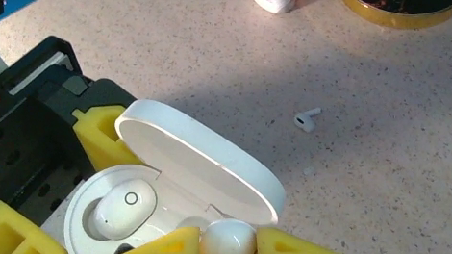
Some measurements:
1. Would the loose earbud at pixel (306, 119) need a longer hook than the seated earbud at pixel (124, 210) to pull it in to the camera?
Yes
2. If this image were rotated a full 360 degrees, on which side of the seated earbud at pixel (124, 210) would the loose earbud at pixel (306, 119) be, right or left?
Right
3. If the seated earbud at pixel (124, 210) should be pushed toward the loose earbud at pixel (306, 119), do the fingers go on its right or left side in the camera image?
Left
